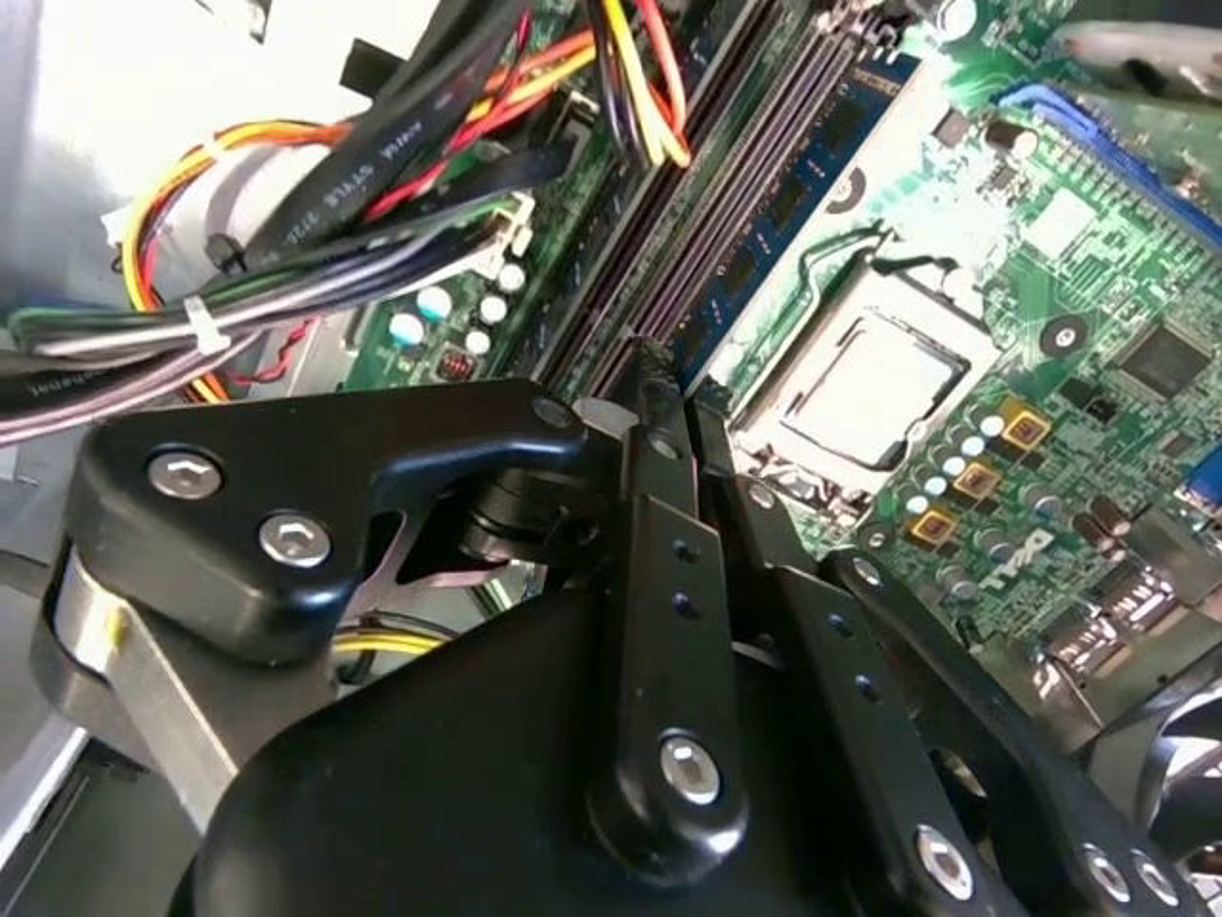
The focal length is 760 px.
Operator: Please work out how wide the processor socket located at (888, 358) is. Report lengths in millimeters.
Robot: 55 mm.
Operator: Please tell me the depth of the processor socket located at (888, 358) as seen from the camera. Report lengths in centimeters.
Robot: 18.9 cm.
